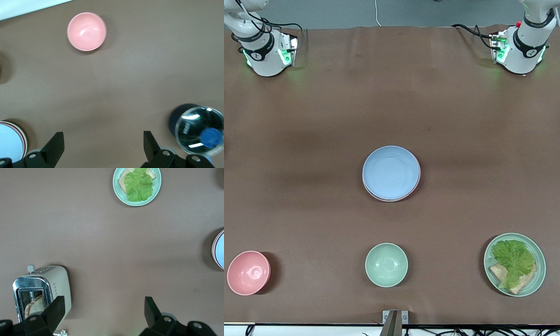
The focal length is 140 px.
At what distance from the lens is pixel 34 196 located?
62.1cm

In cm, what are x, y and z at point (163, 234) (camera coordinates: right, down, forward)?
(22.8, -8.6, 60.6)

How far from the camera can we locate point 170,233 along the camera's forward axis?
60.4cm

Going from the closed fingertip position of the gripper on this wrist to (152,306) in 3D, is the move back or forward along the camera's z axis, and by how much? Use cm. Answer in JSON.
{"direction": "back", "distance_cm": 3.9}

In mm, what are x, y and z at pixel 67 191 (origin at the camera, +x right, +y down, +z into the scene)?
(-208, -279, 607)

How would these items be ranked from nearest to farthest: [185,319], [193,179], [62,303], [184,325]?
[184,325] < [62,303] < [193,179] < [185,319]

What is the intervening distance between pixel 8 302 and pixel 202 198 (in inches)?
42.30

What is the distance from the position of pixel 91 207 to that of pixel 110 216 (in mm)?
95

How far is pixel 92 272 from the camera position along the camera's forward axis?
0.658 m

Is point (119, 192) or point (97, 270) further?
point (97, 270)

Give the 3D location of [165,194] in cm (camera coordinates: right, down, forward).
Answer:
(22.5, -25.3, 58.1)

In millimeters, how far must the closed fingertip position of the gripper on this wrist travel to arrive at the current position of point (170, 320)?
83

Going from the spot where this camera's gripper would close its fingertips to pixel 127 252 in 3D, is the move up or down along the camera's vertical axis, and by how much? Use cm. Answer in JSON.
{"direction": "up", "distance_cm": 7.0}

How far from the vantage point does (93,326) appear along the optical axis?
0.705m

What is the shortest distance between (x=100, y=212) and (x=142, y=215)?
0.186 meters

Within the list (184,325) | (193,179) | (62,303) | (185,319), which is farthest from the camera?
(185,319)

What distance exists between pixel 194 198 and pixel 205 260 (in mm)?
280

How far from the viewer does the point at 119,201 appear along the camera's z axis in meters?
0.599

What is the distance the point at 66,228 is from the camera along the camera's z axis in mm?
634

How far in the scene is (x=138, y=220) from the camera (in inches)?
23.83

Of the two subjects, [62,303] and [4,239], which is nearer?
[62,303]

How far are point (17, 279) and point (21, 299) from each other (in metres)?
0.078

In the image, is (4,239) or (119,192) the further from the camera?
(4,239)

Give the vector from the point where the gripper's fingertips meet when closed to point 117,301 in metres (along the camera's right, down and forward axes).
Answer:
(0.032, 0.178, 0.509)

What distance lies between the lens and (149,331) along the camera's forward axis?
3.33 inches

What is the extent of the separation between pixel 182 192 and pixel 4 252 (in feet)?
2.891

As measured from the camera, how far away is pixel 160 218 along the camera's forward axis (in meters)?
0.597
